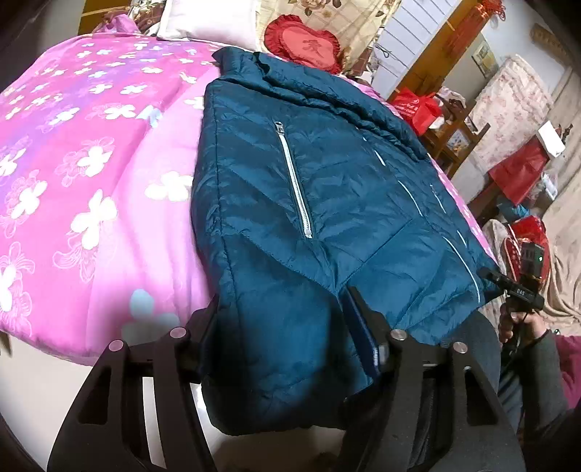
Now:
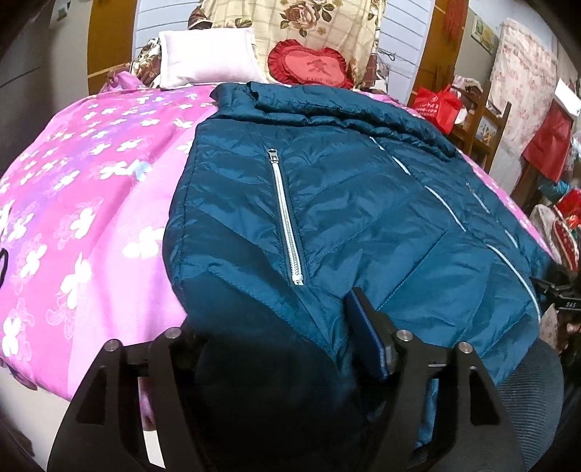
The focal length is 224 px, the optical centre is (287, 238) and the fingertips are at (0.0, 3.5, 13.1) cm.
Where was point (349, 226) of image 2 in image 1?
[344, 200]
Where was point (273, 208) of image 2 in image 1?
[285, 174]
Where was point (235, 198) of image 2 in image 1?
[256, 161]
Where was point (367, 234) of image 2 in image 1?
[356, 208]
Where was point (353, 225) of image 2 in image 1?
[347, 200]
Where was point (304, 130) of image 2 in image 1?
[303, 110]
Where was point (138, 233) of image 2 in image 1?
[160, 176]
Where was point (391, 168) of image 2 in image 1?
[373, 159]
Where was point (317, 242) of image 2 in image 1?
[321, 207]
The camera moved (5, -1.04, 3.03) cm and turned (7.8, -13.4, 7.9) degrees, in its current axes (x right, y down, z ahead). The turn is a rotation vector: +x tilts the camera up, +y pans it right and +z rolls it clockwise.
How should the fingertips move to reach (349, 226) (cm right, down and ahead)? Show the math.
In image 1: (344, 200)
Lens distortion: small
Corrected for the turn = (344, 200) rotated by (-7.8, 13.4, -7.9) degrees = (399, 217)
Parallax in x = 399 - 349 = 50 px
Pixels from centre = 399 - 287 = 112 px
Depth = (focal length × move right - pixels from centre × move ahead) / parallax = (224 × 5 - 112 × 3.03) / 50 = (1120 - 339.36) / 50 = 780.64 / 50 = 15.6 cm
Right of the camera = (x - centre x) × depth / focal length = (349 - 287) × 15.6 / 224 = 4.3 cm
Down from the camera = (y - centre y) × depth / focal length = (226 - 238) × 15.6 / 224 = -0.8 cm
Offset = (right, down, depth) - fingertips = (4.3, -0.8, 15.6) - (0.0, 3.5, 13.1) = (4.3, -4.3, 2.5) cm
Would the fingertips close on that exact spot? no
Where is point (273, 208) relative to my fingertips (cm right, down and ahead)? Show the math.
In image 1: (285, 174)
Lens distortion: small
Corrected for the turn = (285, 174) rotated by (-7.8, 13.4, -7.9) degrees = (331, 202)
Parallax in x = 331 - 273 = 58 px
Pixels from centre = 331 - 287 = 44 px
Depth = (focal length × move right - pixels from centre × move ahead) / parallax = (224 × 5 - 44 × 3.03) / 58 = (1120 - 133.32) / 58 = 986.68 / 58 = 17.0 cm
Right of the camera = (x - centre x) × depth / focal length = (273 - 287) × 17.0 / 224 = -1.1 cm
Down from the camera = (y - centre y) × depth / focal length = (208 - 238) × 17.0 / 224 = -2.3 cm
Offset = (right, down, depth) - fingertips = (-1.1, -2.3, 17.0) - (0.0, 3.5, 13.1) = (-1.1, -5.8, 3.9) cm
Would the fingertips close on that exact spot? no
